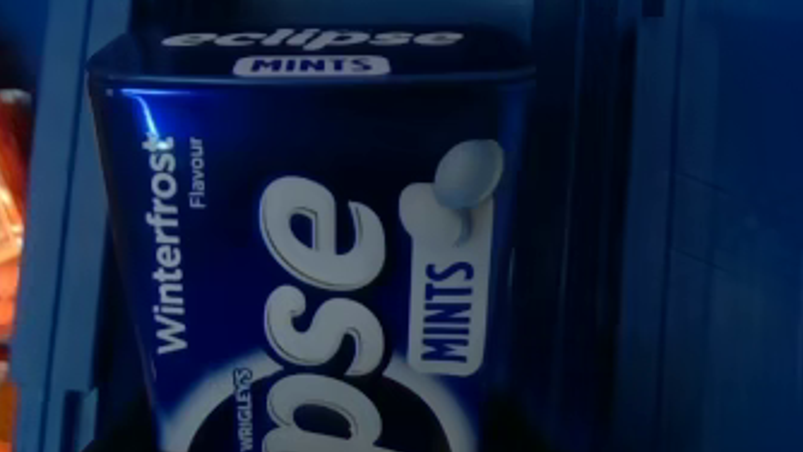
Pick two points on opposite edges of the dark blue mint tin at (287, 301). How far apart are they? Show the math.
Physical span ≈ 3.1 cm
Edges: (131, 301), (494, 301)
Apparent span = 494 - 131 = 363 px
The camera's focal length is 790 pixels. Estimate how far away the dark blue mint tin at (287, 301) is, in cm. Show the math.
Depth = focal length * physical span / apparent span = 790 * 3.1 / 363 = 6.7 cm
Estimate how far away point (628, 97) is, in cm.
13.3
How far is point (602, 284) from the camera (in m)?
0.142
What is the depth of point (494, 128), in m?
0.062
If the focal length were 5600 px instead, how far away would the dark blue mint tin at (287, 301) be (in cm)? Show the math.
Depth = focal length * physical span / apparent span = 5600 * 3.1 / 363 = 47.8 cm
